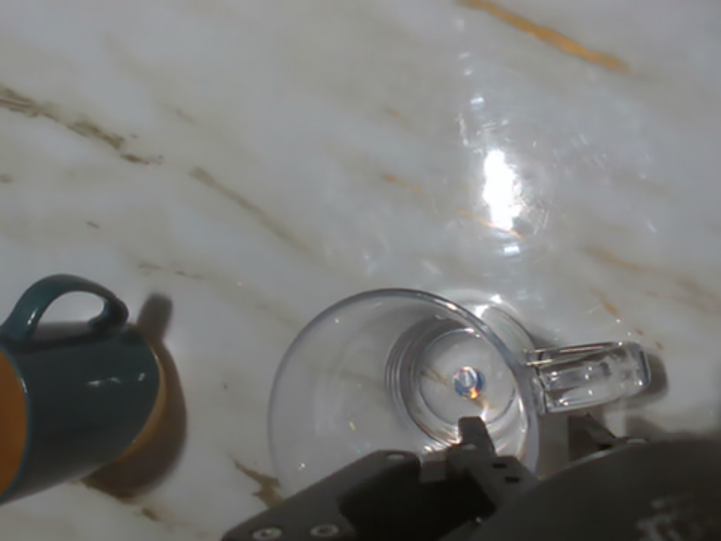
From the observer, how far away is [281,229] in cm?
37.9

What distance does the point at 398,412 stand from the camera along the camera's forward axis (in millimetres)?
311

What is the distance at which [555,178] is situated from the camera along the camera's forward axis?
329 mm

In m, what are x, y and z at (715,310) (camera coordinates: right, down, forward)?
(0.164, 0.018, 0.303)

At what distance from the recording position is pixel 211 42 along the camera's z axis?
396 mm

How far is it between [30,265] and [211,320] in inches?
5.07

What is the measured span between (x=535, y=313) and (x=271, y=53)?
0.666 feet

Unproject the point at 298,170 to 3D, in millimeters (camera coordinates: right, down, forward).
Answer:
(-34, -55, 376)

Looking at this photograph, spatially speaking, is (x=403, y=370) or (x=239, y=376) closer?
(x=403, y=370)

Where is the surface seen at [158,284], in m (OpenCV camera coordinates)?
(-0.117, 0.008, 0.405)

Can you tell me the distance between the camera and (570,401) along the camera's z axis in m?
0.293

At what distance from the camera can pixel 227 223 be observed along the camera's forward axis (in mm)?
391

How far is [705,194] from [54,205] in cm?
36.7

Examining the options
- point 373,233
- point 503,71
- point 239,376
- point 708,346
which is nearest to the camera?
point 708,346

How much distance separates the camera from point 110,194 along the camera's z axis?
417 mm

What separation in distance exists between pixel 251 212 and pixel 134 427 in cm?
13.0

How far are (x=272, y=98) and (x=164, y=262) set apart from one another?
0.372 feet

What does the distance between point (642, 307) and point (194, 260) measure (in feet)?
0.800

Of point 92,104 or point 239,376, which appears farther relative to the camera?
point 92,104

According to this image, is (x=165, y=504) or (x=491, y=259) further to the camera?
(x=165, y=504)

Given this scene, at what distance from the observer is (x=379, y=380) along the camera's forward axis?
30.3 cm

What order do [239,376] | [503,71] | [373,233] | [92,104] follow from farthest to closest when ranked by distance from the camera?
[92,104] → [239,376] → [373,233] → [503,71]

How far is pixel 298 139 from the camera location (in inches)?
14.83
